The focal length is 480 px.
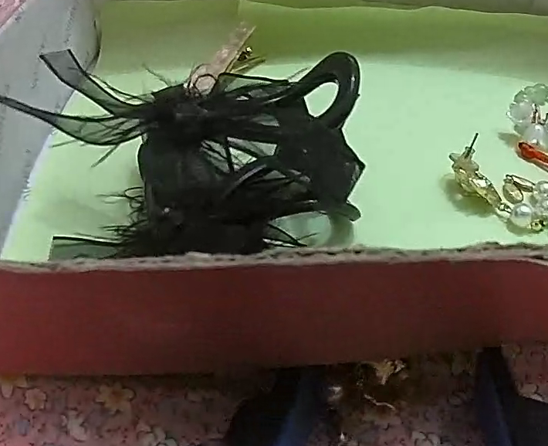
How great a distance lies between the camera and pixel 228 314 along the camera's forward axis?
0.257 feet

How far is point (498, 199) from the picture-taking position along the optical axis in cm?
13.7

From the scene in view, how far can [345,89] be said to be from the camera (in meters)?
0.107

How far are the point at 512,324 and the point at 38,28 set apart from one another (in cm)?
17.5

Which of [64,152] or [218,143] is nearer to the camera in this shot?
[218,143]

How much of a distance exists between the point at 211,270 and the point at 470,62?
17.5 cm

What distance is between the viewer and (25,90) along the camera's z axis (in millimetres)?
142

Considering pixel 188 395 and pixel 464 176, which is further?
pixel 464 176

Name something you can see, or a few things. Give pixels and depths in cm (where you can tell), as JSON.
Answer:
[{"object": "small gold-brown earring", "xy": [377, 384], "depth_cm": 10.4}, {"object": "black feathered hair clip", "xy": [238, 171]}, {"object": "red cardboard box", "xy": [246, 311], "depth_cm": 7.7}]

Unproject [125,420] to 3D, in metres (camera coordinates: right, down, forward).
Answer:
(-0.037, 0.044, 0.101)

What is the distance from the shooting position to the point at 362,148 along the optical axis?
0.157m

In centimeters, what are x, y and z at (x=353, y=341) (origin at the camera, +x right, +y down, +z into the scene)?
(1.5, 2.3, 9.0)

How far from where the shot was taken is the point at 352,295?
2.90 inches

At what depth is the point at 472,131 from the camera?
163 millimetres

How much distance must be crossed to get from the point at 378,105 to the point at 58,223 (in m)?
0.120

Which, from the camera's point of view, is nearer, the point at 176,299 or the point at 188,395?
the point at 176,299

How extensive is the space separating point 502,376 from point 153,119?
0.095 m

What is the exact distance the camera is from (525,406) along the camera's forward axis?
0.265 ft
